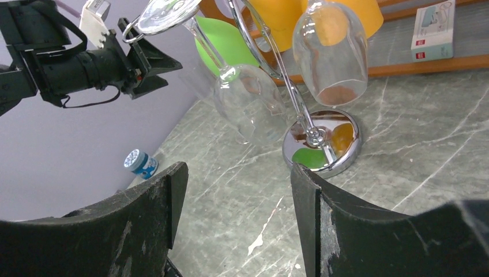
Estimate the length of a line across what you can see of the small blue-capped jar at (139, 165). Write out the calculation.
True size ≈ 6.3 cm
Endpoints: (135, 173), (147, 154)
Apparent size = √((147 − 135)² + (173 − 154)²) = 22 px
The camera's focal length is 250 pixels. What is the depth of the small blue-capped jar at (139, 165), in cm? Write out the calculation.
Distance from the camera = focal length × true size / apparent size = 250 × 6.3 / 22 = 71.6 cm
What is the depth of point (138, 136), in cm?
77.1
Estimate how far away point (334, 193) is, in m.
0.09
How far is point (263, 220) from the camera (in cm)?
43.6
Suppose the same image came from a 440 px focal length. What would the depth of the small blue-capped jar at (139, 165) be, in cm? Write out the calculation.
Distance from the camera = focal length × true size / apparent size = 440 × 6.3 / 22 = 126.0 cm
